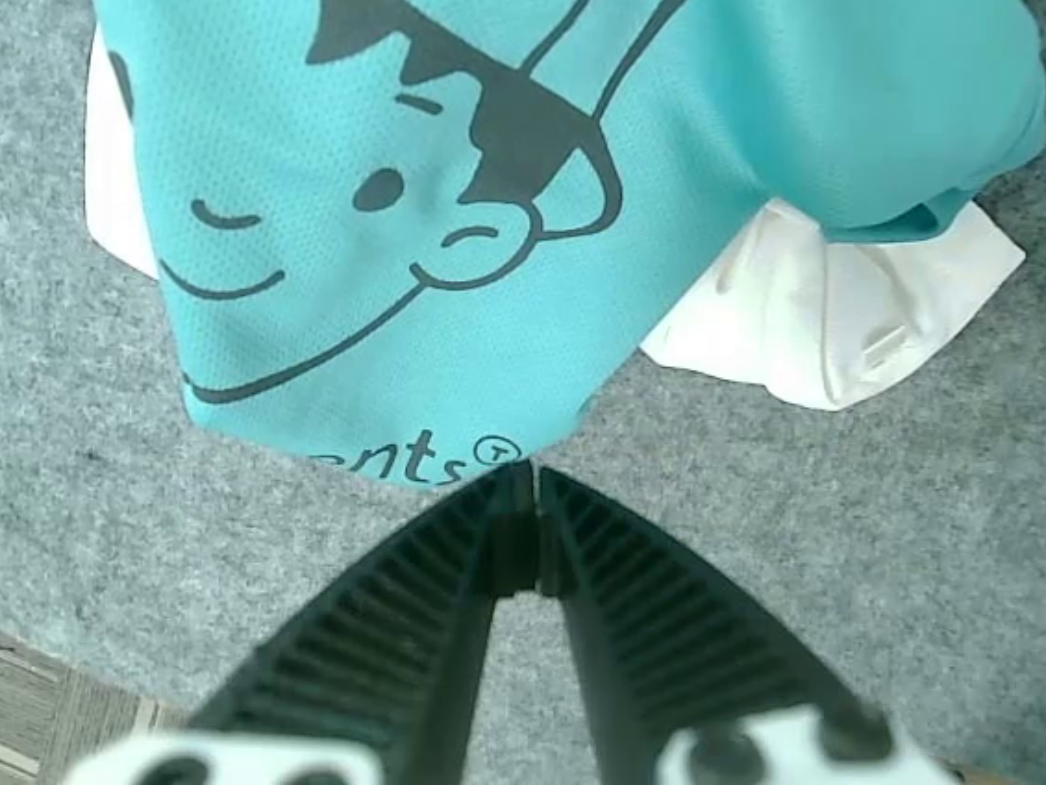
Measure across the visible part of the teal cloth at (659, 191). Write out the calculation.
Actual size ≈ 17.2 cm
Edges: (143, 191), (972, 191)
Apparent size = 972 − 143 = 829 px
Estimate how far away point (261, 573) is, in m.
0.28
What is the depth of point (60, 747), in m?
1.22
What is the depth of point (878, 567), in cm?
24.9
